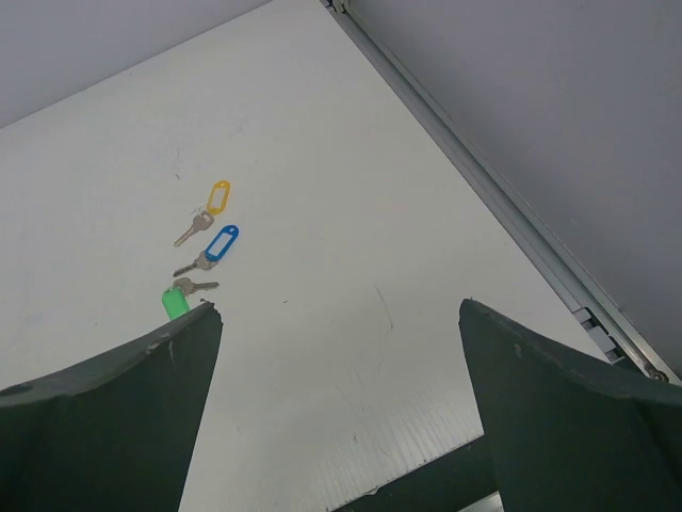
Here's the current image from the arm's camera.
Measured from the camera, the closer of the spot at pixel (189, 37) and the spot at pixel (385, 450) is the spot at pixel (385, 450).
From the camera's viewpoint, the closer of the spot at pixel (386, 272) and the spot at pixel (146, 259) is the spot at pixel (386, 272).
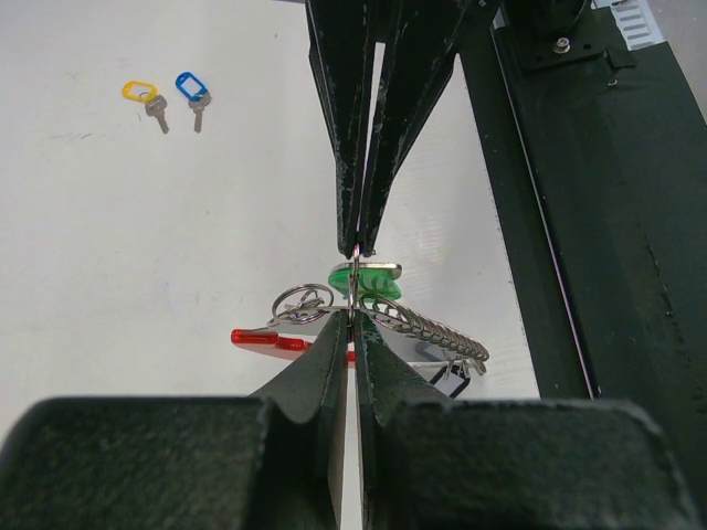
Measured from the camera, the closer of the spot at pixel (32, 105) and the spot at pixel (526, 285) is the spot at pixel (526, 285).
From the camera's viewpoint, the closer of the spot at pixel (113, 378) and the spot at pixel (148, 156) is the spot at pixel (113, 378).
